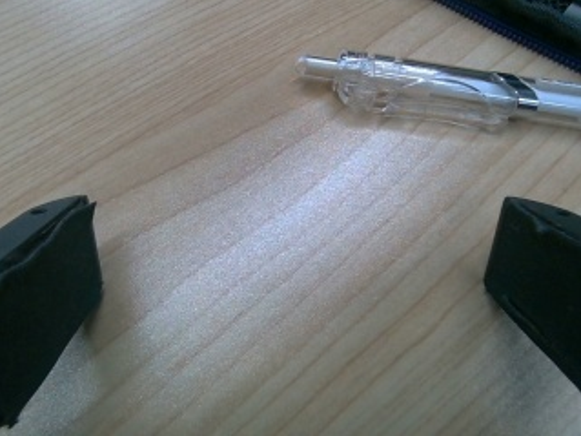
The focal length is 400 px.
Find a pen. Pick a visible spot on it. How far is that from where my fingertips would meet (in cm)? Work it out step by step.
Where the fingertips would meet: pixel (303, 224), depth ≈ 11.2 cm
Pen: pixel (387, 84), depth ≈ 11.2 cm
Ahead = object depth - fingertip depth = 11.2 - 11.2 = 0.0 cm
Right of the fingertips ≈ 2.4 cm
Down from the fingertips ≈ -3.9 cm
Total distance = sqrt(ahead^2 + right^2 + down^2) = sqrt(0.0^2 + 2.4^2 + (-3.9)^2) = 4.6 cm
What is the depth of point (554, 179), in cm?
10.9
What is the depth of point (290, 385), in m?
0.088
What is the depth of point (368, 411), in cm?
8.7
